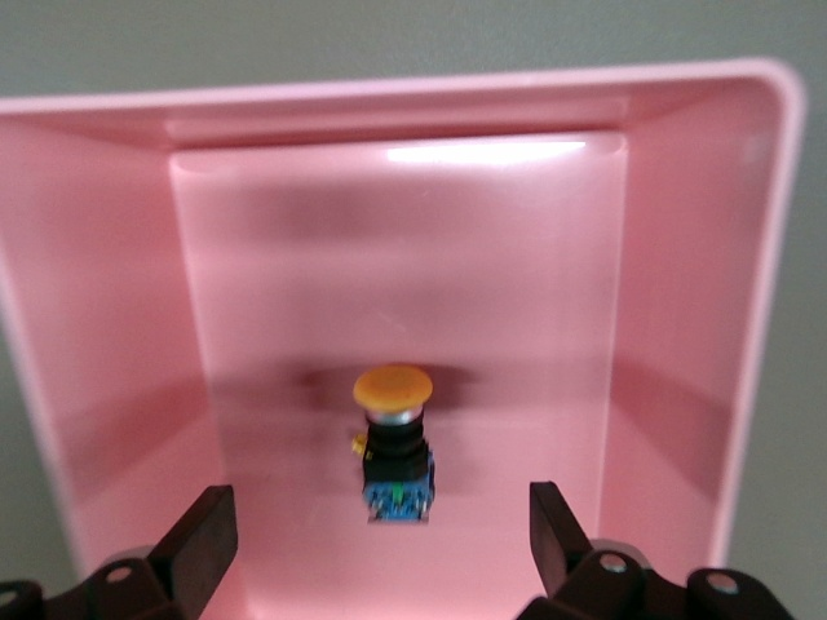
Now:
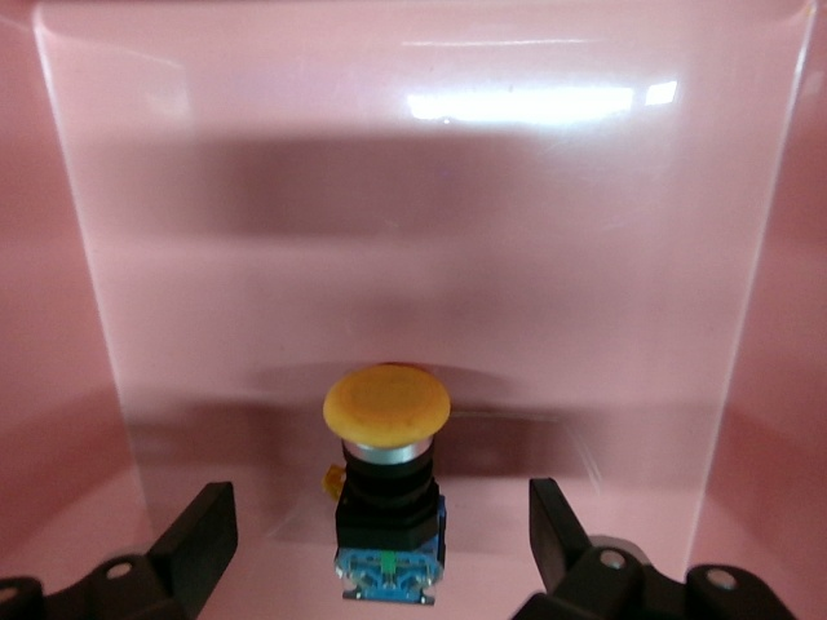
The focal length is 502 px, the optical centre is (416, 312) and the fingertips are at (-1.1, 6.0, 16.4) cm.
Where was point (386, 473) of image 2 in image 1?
[394, 431]
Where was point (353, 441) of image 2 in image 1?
[372, 410]
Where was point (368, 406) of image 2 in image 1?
[382, 387]
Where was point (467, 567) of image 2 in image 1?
[450, 494]
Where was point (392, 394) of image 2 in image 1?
[396, 376]
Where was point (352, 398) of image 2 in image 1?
[371, 383]
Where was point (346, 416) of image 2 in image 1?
[368, 394]
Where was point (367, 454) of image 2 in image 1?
[381, 419]
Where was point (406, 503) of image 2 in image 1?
[407, 451]
